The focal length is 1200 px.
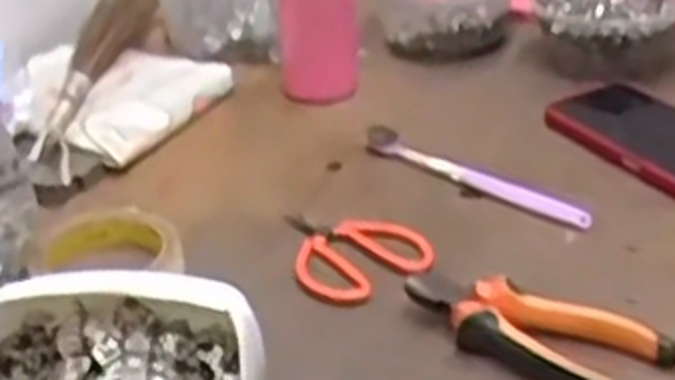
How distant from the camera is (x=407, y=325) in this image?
717 millimetres

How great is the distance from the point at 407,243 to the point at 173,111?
0.246 m

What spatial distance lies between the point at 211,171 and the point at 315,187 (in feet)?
0.284

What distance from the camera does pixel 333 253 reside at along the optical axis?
2.548 feet

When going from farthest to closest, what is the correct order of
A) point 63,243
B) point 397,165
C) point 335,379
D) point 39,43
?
point 39,43
point 397,165
point 63,243
point 335,379

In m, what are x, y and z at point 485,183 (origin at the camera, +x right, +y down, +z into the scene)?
(0.101, -0.005, 0.835)

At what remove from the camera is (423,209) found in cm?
86.6

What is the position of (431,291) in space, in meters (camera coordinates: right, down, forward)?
(0.055, 0.060, 0.716)

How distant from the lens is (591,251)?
2.593ft

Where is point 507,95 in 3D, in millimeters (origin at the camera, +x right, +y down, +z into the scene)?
(139, -78, 1003)

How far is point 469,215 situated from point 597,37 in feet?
0.709

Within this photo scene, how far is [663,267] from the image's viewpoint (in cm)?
75.7

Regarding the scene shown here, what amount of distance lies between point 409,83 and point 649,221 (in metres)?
0.289

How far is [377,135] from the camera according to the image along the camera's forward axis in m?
0.896

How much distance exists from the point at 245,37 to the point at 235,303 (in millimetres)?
486

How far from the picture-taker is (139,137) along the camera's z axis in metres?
0.901

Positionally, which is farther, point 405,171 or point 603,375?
point 405,171

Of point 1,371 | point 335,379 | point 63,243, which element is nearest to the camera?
point 1,371

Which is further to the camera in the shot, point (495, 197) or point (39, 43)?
point (39, 43)

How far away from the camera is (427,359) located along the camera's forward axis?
2.284 ft

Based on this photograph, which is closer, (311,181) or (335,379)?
(335,379)

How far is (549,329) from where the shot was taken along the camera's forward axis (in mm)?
692

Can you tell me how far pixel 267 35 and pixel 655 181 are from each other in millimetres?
374
